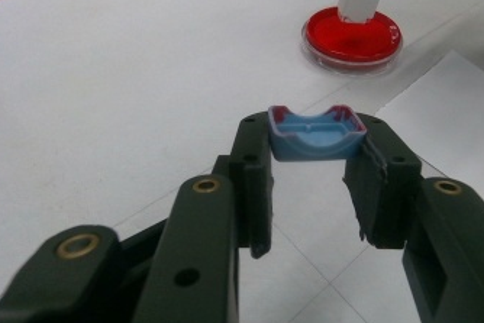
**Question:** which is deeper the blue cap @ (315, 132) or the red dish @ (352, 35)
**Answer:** the red dish

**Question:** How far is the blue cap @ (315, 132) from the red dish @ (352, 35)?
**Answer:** 174 mm

